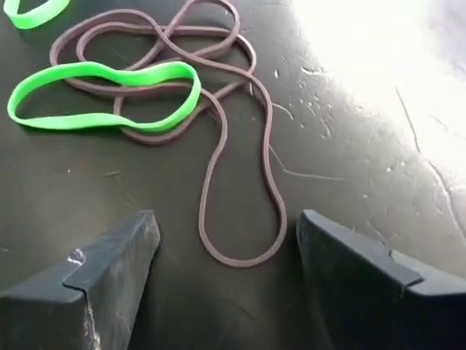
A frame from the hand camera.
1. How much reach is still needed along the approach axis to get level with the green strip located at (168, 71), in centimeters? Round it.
4 cm.
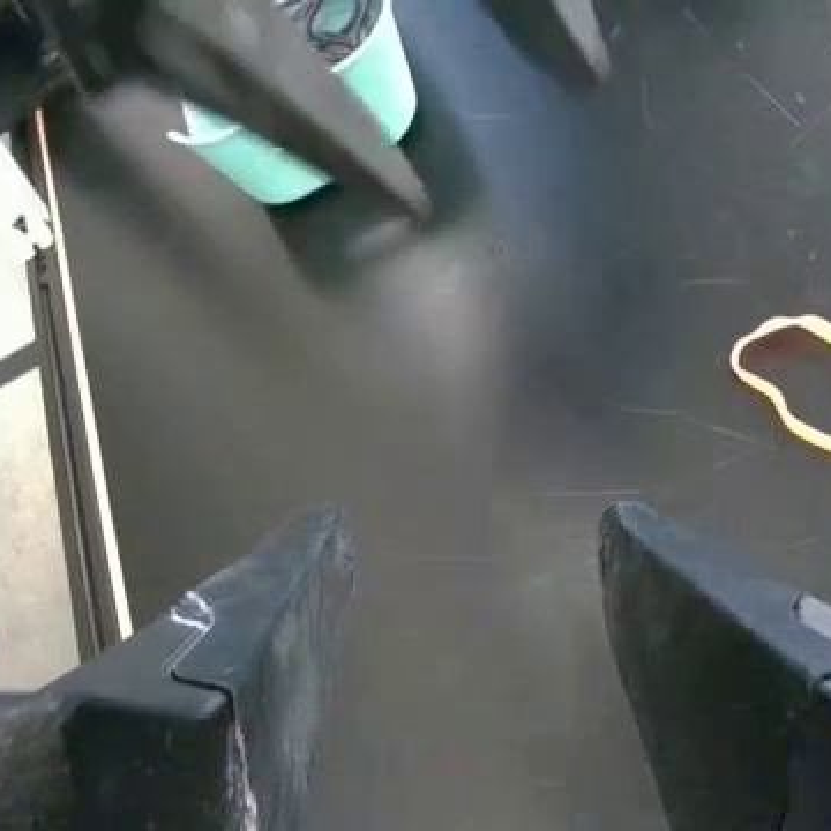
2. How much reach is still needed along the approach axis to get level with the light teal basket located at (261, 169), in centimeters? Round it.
24 cm.
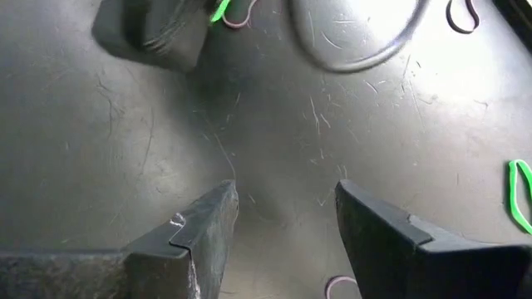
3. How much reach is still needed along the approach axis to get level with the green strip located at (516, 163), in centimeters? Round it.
17 cm.
